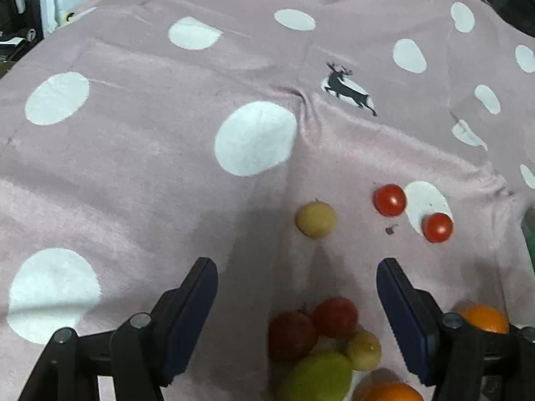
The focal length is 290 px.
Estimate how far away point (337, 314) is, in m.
0.156
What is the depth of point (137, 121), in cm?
20.4
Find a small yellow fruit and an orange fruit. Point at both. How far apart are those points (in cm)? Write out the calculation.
Small yellow fruit: at (315, 219), depth ~ 19.7 cm
Orange fruit: at (481, 316), depth ~ 17.8 cm
Difference across the image ~ 15.1 cm
Depth difference = 19.7 - 17.8 = 1.9 cm
Distance = sqrt(difference across the image**2 + depth difference**2) = sqrt(15.1**2 + 1.9**2) = 15.2 cm
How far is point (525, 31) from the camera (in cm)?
101.1
